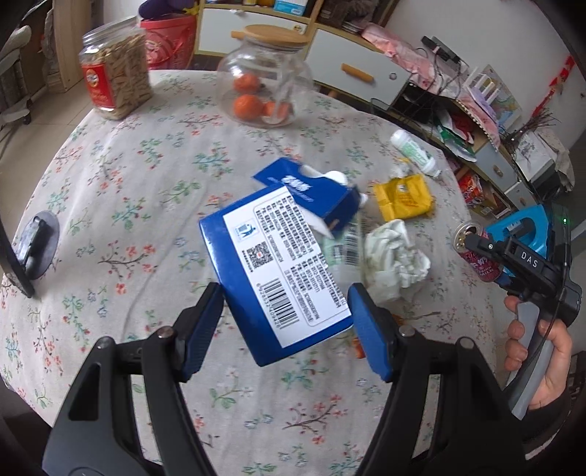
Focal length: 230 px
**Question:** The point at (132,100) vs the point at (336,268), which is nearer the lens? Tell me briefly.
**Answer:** The point at (336,268), I think.

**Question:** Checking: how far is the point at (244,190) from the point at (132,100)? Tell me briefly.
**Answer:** Close to 9 inches.

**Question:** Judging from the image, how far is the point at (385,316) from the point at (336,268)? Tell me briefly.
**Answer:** That's roughly 4 inches.

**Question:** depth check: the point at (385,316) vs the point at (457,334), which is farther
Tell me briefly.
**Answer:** Looks like the point at (457,334).

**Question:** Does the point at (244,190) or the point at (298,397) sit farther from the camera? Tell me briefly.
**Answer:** The point at (244,190) is farther.

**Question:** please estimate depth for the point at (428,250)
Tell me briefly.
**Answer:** Around 11 inches.

